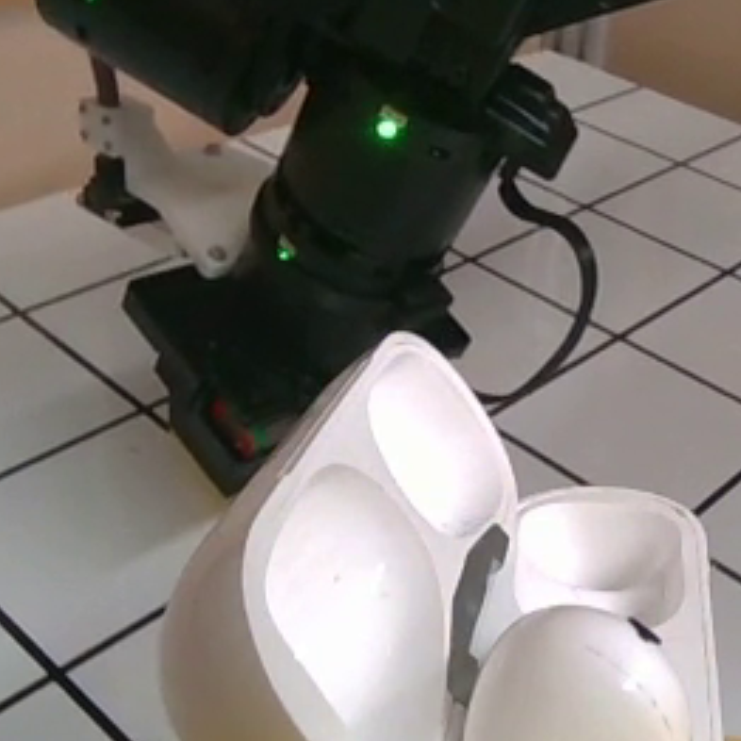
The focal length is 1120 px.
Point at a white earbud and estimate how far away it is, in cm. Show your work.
Location: (578, 708)
Opposite edges: (462, 738), (688, 738)
Apparent size = 688 - 462 = 226 px
Physical size ≈ 1.5 cm
Distance = focal length · physical size / apparent size = 1120 · 1.5 / 226 = 7.4 cm
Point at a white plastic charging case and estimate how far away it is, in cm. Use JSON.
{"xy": [312, 609], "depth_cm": 7.5}
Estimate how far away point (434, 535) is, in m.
0.094
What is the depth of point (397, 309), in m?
0.336
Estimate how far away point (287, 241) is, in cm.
32.2
